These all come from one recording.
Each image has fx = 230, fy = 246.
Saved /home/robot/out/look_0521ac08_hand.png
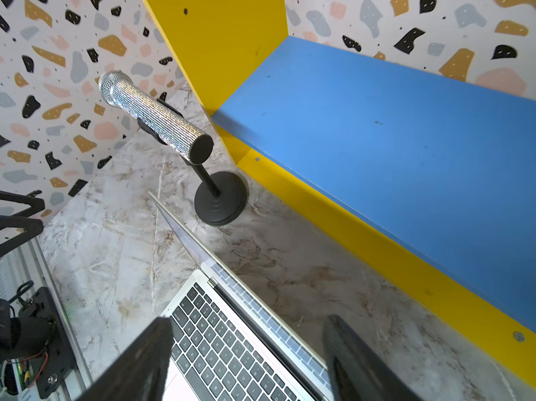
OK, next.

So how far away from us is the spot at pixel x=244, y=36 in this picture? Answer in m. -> 0.336 metres
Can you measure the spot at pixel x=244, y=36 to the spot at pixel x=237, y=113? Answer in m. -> 0.105 metres
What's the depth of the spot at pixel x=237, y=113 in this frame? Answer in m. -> 0.350 metres
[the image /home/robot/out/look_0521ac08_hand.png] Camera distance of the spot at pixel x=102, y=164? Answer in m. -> 0.637 metres
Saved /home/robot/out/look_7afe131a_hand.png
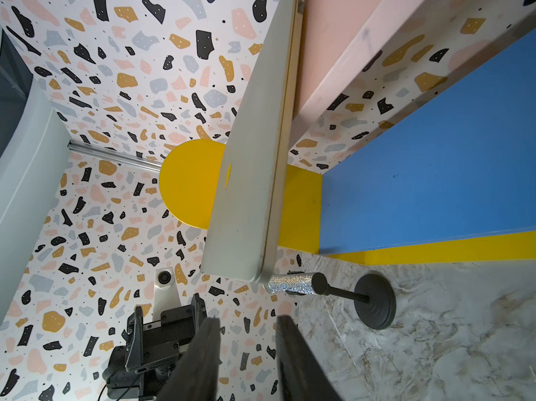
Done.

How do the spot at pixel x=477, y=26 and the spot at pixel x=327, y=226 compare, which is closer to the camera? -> the spot at pixel x=477, y=26
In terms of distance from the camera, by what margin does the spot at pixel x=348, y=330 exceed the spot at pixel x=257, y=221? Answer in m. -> 0.507 metres
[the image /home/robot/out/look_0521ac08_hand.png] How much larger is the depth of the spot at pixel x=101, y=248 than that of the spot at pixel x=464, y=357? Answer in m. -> 0.183 metres
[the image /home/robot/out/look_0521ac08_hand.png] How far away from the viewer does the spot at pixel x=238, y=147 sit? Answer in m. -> 0.452 metres
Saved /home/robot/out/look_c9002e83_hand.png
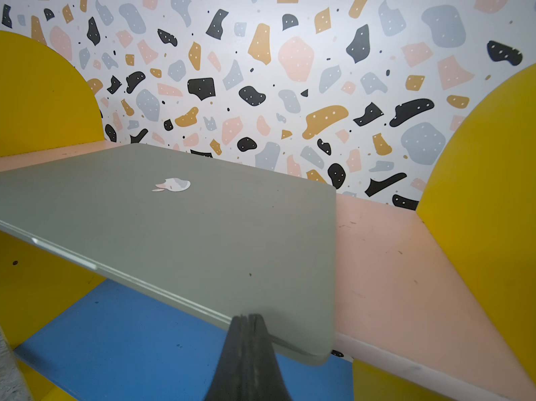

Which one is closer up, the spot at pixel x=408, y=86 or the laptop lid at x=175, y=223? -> the laptop lid at x=175, y=223
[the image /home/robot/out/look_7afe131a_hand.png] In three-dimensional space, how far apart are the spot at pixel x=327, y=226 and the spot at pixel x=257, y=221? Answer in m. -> 0.460 metres
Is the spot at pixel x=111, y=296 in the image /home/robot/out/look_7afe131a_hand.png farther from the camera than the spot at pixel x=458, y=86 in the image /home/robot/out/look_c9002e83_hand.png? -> yes
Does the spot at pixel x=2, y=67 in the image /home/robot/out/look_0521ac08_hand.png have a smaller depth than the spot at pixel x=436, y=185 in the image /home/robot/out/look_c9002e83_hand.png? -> no
